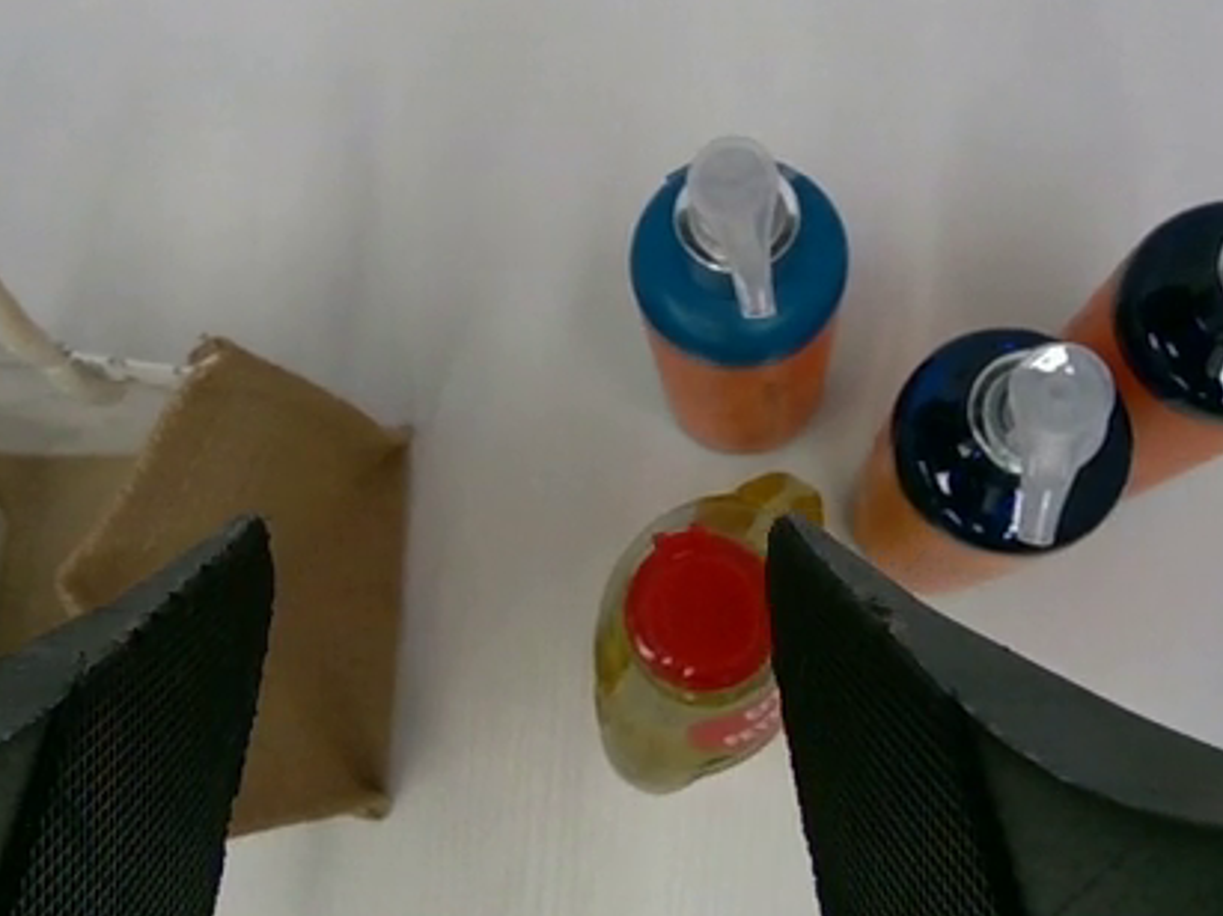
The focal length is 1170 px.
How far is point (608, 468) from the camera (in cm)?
42.4
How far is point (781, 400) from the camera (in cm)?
33.6
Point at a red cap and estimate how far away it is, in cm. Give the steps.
Location: (694, 605)
Opposite edges: (697, 527), (697, 691)
Apparent size = 691 - 527 = 164 px
Real size ~ 2.9 cm
Depth = focal length * real size / apparent size = 1170 * 2.9 / 164 = 20.7 cm
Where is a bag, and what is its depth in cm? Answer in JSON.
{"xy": [25, 438], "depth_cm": 43.1}
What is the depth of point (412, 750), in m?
0.41
